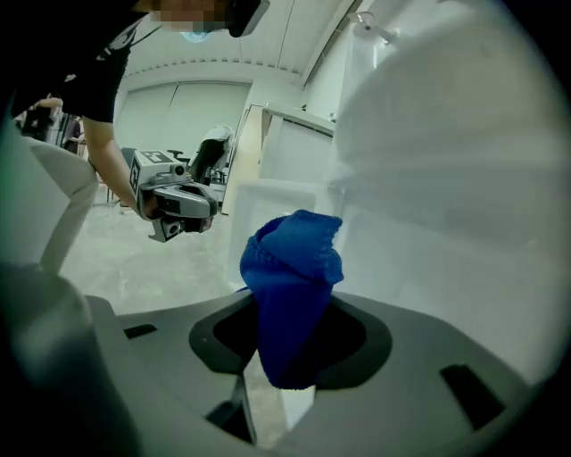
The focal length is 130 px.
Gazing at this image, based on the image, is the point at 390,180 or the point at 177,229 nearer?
the point at 390,180

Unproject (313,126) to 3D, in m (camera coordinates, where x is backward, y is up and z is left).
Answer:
(-0.567, 0.486, -0.130)

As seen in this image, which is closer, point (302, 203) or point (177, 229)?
point (177, 229)

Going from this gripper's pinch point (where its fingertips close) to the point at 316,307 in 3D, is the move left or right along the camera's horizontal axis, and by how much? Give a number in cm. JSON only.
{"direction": "right", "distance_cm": 2.5}

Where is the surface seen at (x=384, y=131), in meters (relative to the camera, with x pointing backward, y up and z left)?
(-0.065, 0.061, -0.064)

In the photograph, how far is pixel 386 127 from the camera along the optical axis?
6.2cm

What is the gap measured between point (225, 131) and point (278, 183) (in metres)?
1.795

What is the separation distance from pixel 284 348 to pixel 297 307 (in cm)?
3.5

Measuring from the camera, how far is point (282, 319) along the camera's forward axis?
76 mm

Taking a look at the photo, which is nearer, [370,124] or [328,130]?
[370,124]

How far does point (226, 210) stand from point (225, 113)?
186.5 centimetres

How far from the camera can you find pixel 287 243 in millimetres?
83

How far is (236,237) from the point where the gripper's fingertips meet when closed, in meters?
0.326

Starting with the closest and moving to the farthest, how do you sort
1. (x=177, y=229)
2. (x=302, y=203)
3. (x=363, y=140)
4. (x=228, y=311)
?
1. (x=228, y=311)
2. (x=363, y=140)
3. (x=177, y=229)
4. (x=302, y=203)

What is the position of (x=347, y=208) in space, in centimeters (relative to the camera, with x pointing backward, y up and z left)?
(-17.4, 2.3, -8.2)

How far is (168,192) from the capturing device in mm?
156

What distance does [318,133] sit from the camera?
599 millimetres

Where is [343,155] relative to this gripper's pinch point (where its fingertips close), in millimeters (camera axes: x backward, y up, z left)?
(-19, 126, -66)

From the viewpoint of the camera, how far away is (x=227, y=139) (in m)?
1.511

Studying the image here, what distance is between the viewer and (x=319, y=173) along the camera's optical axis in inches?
25.50

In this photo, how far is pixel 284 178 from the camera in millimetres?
624

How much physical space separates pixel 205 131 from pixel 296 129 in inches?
98.02

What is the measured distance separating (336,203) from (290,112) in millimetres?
608

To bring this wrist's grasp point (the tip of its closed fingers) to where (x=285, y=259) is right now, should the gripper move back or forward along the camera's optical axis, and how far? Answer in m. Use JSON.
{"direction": "back", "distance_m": 0.024}

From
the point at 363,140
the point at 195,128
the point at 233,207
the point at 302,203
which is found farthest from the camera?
the point at 195,128

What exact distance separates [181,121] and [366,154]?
11.167ft

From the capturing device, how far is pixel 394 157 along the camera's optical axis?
2.66 inches
